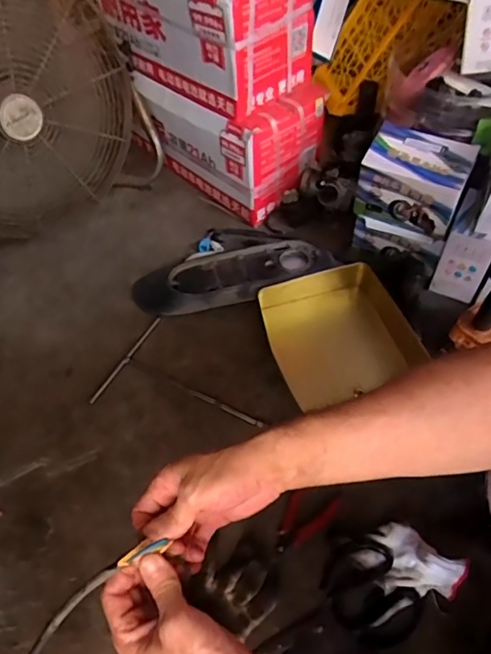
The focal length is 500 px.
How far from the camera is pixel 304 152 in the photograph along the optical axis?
101.6 centimetres

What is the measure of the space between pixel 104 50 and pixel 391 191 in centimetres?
58.7

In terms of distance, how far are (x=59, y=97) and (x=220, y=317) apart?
460mm

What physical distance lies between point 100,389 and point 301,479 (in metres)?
0.500

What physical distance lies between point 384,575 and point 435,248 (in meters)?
0.544

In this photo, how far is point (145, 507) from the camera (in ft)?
1.346

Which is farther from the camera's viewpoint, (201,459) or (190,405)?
(190,405)

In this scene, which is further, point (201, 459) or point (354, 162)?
point (354, 162)

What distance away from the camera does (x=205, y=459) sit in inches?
15.56

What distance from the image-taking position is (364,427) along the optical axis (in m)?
0.377

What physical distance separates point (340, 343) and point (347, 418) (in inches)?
18.79

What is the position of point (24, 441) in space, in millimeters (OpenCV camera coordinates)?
(-347, 181, 766)

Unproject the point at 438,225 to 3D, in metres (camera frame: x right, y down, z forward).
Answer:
(0.321, -0.167, 0.852)

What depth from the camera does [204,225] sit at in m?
1.076

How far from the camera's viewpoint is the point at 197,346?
83.7 cm

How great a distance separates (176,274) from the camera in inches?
35.97

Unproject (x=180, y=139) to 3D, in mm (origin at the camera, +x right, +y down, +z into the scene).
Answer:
(-138, -393, 1067)

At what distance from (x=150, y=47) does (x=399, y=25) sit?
46.1 cm

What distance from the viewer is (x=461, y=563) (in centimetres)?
59.2

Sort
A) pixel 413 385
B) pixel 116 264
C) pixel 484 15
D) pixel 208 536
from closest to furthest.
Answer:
pixel 413 385 < pixel 208 536 < pixel 484 15 < pixel 116 264

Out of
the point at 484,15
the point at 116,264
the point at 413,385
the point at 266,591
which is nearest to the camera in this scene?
the point at 413,385

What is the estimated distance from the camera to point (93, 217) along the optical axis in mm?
1056

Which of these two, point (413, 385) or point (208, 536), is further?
point (208, 536)
